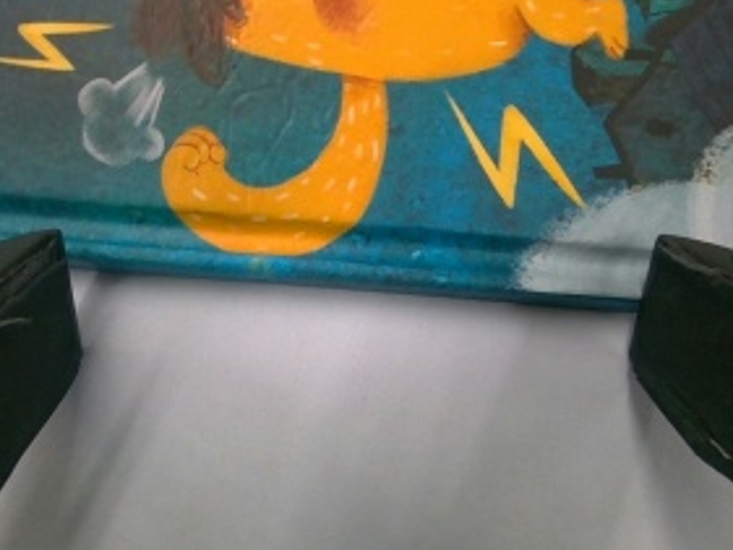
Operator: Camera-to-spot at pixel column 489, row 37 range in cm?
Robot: 9.0 cm
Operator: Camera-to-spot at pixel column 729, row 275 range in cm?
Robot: 7.2 cm
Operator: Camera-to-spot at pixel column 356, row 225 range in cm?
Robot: 8.7 cm
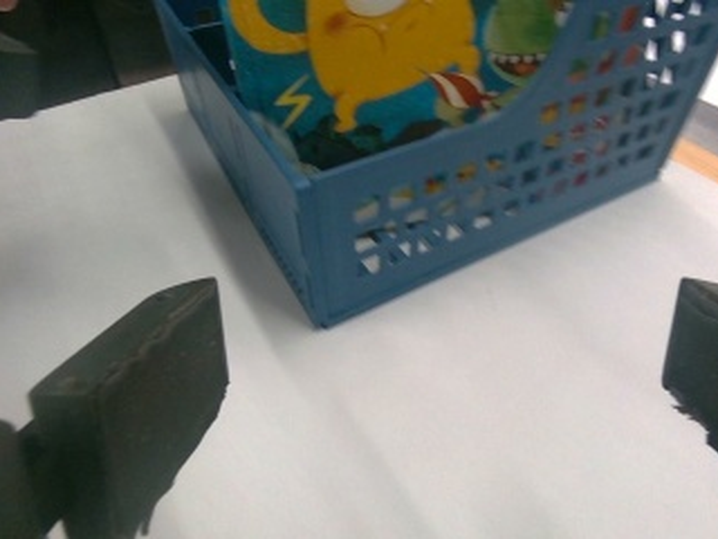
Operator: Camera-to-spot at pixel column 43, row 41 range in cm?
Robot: 98.3 cm
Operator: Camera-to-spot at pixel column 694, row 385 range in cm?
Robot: 7.9 cm
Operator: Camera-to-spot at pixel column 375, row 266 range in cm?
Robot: 24.8 cm
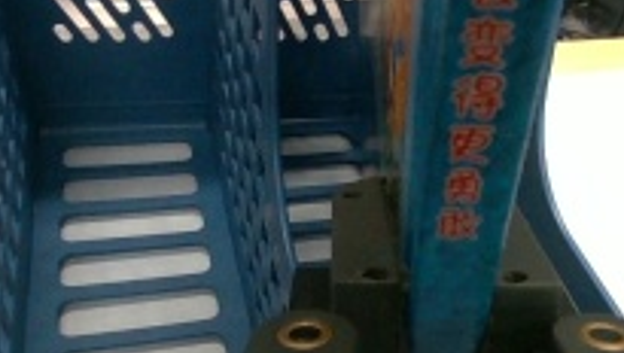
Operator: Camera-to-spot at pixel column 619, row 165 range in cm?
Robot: 36.6 cm
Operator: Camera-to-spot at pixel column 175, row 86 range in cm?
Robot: 33.3 cm
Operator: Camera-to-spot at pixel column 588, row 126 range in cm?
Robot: 39.3 cm
